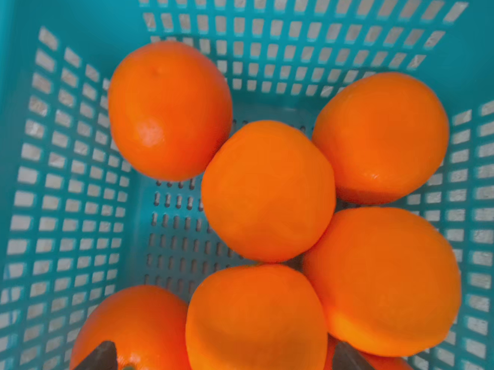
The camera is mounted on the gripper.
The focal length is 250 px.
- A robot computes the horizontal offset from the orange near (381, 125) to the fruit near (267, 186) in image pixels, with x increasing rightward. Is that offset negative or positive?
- Negative.
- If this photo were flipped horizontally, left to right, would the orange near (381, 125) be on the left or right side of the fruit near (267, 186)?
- Left.
